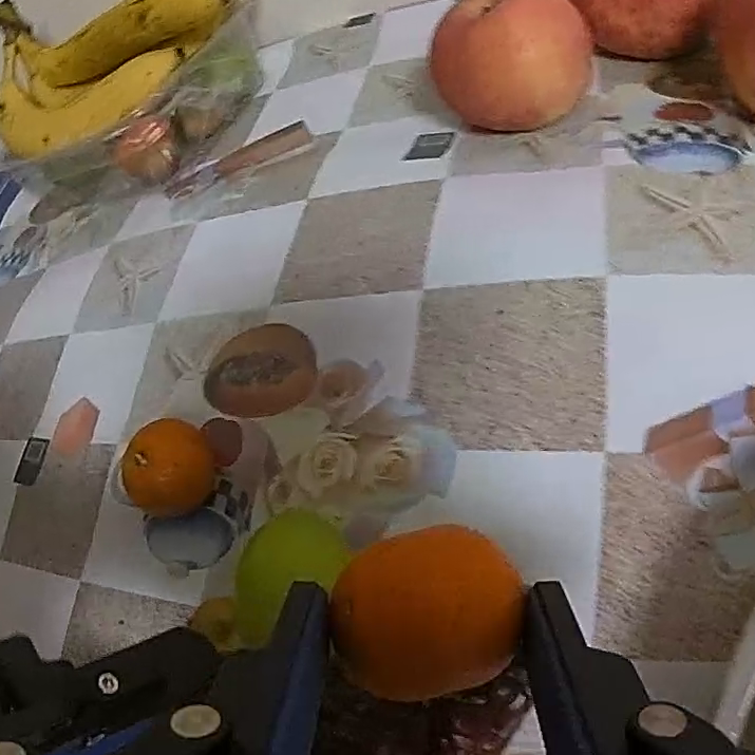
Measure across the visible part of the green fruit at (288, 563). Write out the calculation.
True size ≈ 3.8 cm
Opposite edges: (235, 606), (335, 526)
Size in pixels = sqrt((335 - 235)^2 + (606 - 526)^2) = 128 px
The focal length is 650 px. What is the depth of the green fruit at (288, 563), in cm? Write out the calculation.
Depth = focal length * true size / size in pixels = 650 * 3.8 / 128 = 19.3 cm
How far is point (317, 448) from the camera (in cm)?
23.0
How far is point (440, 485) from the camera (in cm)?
20.8
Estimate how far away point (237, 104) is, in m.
0.36
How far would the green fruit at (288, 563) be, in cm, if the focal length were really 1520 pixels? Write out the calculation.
Depth = focal length * true size / size in pixels = 1520 * 3.8 / 128 = 45.1 cm
